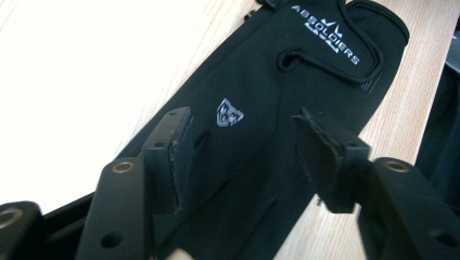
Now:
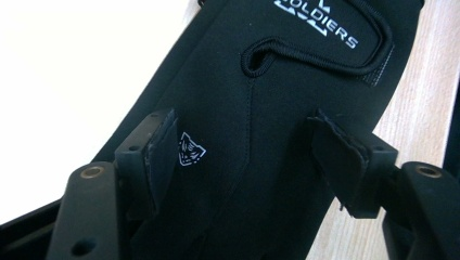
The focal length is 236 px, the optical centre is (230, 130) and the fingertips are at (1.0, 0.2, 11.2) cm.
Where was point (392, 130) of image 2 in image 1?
[377, 134]
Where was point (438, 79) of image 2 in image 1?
[416, 102]
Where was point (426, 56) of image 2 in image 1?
[409, 83]
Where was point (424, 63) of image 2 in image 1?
[407, 88]
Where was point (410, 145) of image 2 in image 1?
[390, 148]
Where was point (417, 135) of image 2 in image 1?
[396, 141]
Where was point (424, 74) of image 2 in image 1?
[406, 96]
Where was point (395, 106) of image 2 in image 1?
[381, 116]
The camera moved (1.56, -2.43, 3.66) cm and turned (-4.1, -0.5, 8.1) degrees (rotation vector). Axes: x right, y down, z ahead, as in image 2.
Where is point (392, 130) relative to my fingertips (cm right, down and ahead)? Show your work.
Same point in image 1: (377, 134)
Lens distortion: small
With the camera's turn undone = (377, 134) rotated by (4.1, 0.5, -8.1) degrees = (378, 96)
Shift in y = 96 - 130 = -34 px
Pixels from centre = 96 - 130 = -34 px
Depth = (focal length × move down - pixels from centre × move ahead) / shift = (236 × (-2.43) - (-34) × 3.66) / (-34) = (-573.48 - (-124.44)) / (-34) = -449.04 / (-34) = 13.2 cm
Right of the camera = (x - centre x) × depth / focal length = (392 - 230) × 13.2 / 236 = 9.1 cm
Down from the camera = (y - centre y) × depth / focal length = (130 - 130) × 13.2 / 236 = 0.0 cm
Offset = (right, down, depth) - fingertips = (9.1, 0.0, 13.2) - (1.0, 0.2, 11.2) = (8.1, -0.2, 2.0) cm
Between the fingers? no
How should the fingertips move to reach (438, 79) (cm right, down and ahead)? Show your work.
Same point in image 1: (416, 102)
Lens distortion: small
With the camera's turn undone = (416, 102) rotated by (4.1, 0.5, -8.1) degrees = (415, 58)
Shift in x = 415 - 438 = -23 px
Pixels from centre = 415 - 230 = 185 px
Depth = (focal length × move right - pixels from centre × move ahead) / shift = (236 × 1.56 - 185 × 3.66) / (-23) = (368.16 - 677.1) / (-23) = -308.94 / (-23) = 13.4 cm
Right of the camera ≈ 12.0 cm
Down from the camera ≈ -2.9 cm
Offset = (right, down, depth) - fingertips = (12.0, -2.9, 13.4) - (1.0, 0.2, 11.2) = (11.0, -3.1, 2.2) cm
Between the fingers? no
